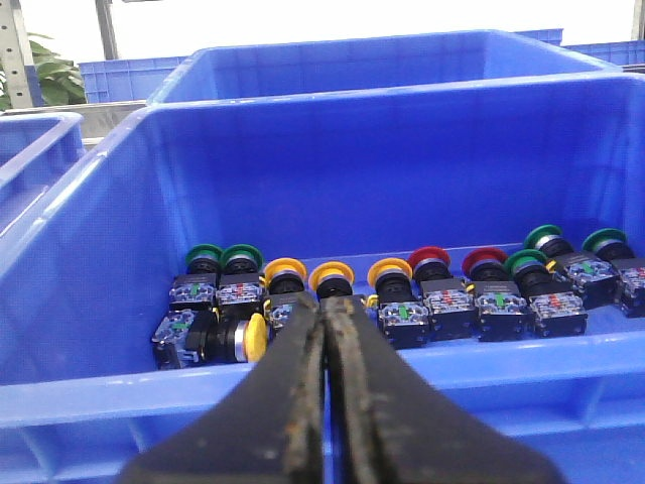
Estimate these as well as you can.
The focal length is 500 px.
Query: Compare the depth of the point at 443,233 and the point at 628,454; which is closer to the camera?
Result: It looks like the point at 628,454 is nearer.
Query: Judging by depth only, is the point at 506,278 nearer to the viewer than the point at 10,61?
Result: Yes
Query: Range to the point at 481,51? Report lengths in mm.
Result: Approximately 692 millimeters.
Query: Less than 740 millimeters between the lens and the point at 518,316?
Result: Yes
